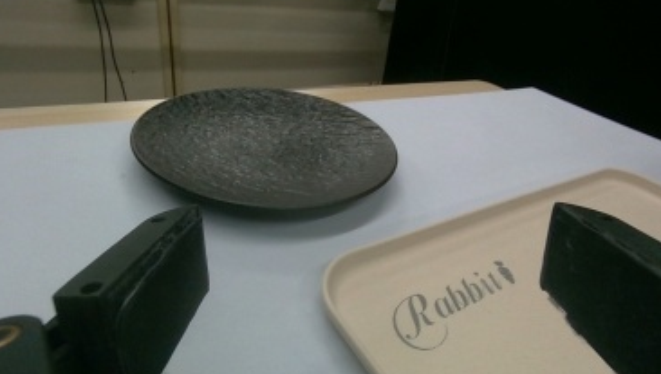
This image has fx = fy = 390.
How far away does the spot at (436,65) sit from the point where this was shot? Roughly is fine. That's 62 in.
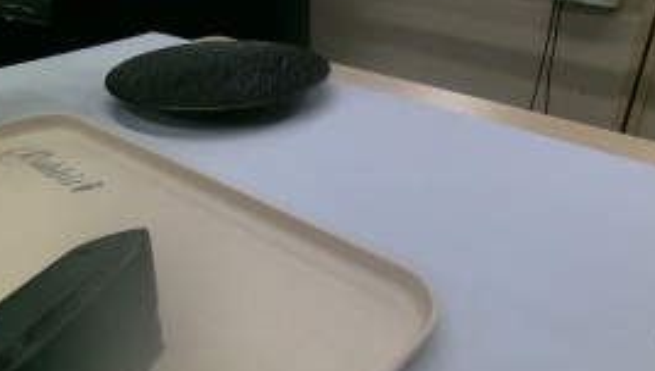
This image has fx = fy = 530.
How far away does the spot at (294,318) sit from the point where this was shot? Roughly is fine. That's 10 in.
